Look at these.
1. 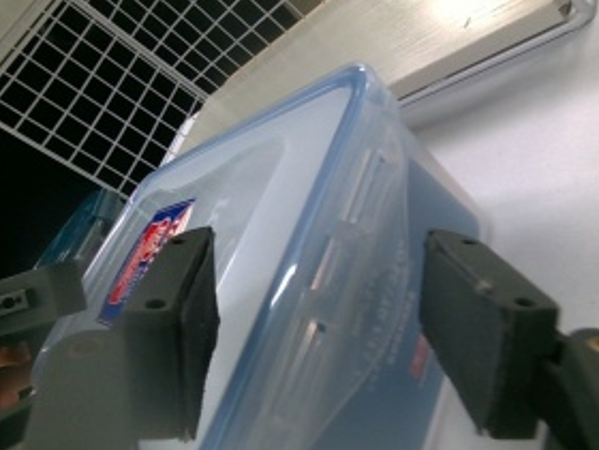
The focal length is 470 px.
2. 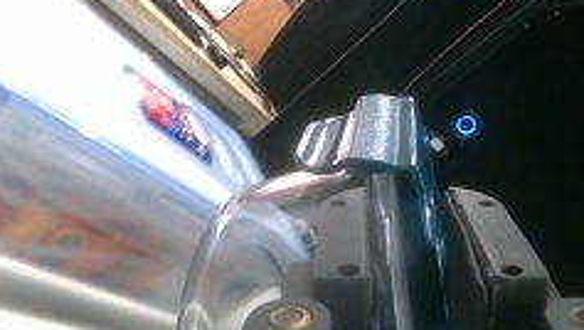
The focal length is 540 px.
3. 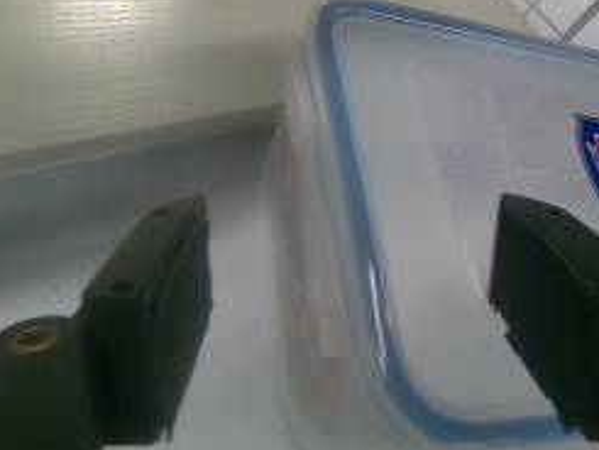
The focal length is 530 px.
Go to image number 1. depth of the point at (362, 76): 4.1 inches
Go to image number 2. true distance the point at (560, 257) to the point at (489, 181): 10.7 inches
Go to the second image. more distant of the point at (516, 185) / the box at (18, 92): The point at (516, 185)
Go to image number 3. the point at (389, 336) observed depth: 4.5 inches
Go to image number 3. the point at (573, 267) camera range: 3.0 inches
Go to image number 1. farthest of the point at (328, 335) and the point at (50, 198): The point at (50, 198)
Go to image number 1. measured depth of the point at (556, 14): 6.5 inches
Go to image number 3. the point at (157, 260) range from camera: 3.0 inches
